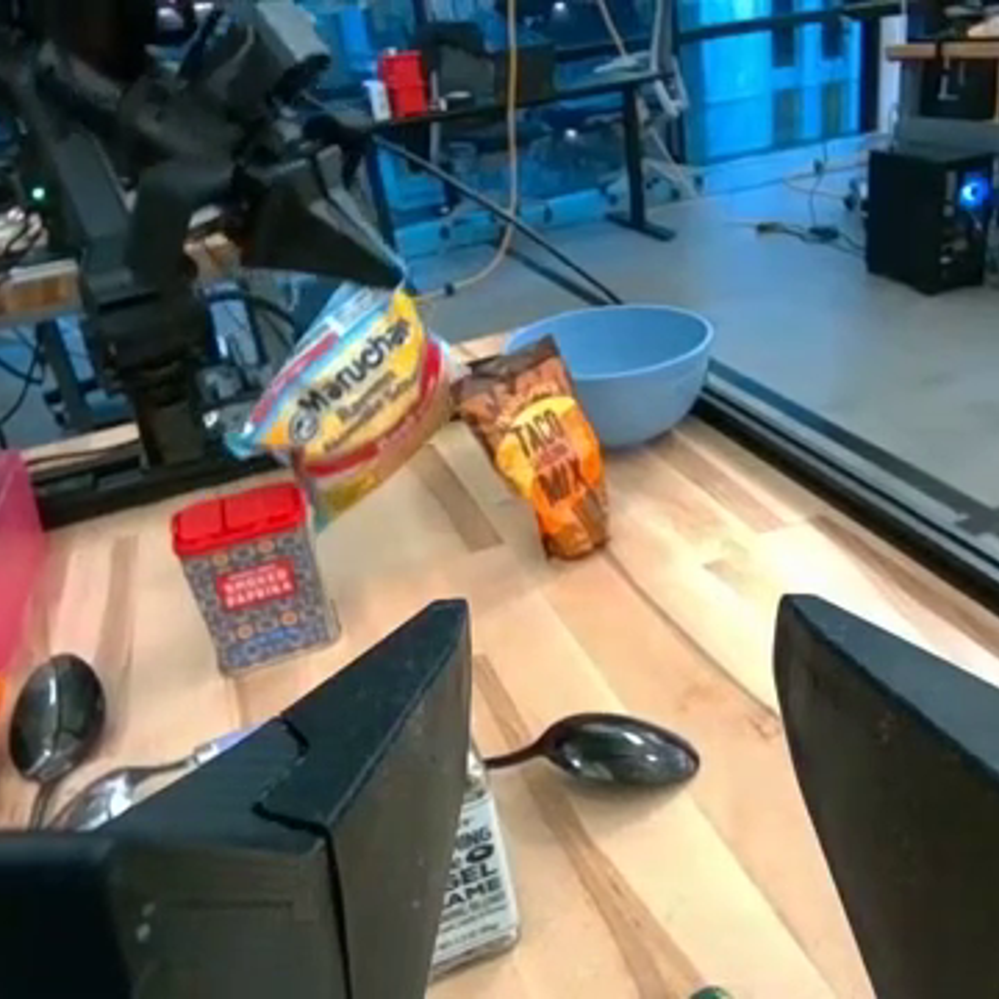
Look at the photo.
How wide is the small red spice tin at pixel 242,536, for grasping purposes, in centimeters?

Approximately 6.0 centimeters

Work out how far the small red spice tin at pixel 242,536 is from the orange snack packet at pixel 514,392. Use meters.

Approximately 0.166 meters

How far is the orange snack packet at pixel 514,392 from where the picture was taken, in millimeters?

Approximately 511 millimeters

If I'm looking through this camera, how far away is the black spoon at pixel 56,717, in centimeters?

Approximately 42.4 centimeters

